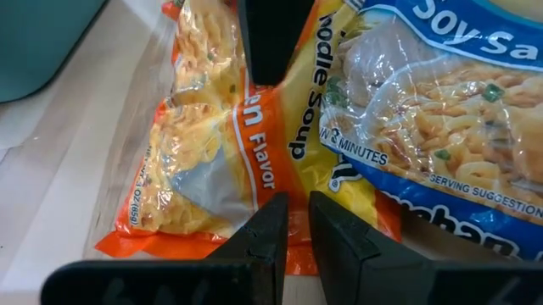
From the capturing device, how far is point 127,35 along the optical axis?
239mm

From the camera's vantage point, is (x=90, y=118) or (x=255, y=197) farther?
(x=90, y=118)

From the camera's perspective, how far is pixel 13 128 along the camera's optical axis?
0.20 m

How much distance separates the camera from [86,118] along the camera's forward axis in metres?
0.19

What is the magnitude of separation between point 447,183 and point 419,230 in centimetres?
2.9

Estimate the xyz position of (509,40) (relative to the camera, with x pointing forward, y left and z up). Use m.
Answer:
(0.081, -0.070, 0.034)

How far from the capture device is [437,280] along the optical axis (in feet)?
0.12

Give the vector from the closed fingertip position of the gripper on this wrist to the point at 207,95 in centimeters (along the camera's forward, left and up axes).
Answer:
(0.7, 3.8, 4.4)

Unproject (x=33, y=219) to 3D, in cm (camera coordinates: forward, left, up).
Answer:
(14.9, 13.2, -3.6)

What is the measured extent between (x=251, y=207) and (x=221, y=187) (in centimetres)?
1.4

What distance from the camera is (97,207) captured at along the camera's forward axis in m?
0.14

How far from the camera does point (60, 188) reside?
0.16m

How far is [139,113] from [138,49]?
7.8 centimetres

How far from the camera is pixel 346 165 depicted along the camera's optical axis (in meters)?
0.10

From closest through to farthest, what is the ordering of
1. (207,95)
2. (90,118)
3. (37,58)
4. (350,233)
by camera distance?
1. (350,233)
2. (207,95)
3. (90,118)
4. (37,58)

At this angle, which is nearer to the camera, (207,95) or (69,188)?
(207,95)

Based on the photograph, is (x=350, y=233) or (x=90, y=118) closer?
(x=350, y=233)

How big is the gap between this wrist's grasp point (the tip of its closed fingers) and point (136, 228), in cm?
6.8

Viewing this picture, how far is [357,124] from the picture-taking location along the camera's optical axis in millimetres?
92

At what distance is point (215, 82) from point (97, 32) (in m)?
0.22

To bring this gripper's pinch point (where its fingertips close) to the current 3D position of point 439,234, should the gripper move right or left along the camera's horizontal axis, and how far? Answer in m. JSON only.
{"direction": "right", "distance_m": 0.049}

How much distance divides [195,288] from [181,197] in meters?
0.07

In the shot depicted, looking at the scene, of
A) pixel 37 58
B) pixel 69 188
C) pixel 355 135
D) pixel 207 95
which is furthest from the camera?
pixel 37 58

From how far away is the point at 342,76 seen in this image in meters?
0.10

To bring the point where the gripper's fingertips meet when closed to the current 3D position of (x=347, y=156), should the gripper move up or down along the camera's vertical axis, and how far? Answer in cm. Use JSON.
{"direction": "up", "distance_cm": 1.9}

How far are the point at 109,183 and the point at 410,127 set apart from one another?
0.15 metres

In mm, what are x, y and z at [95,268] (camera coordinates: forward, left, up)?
(35, 23, -15)
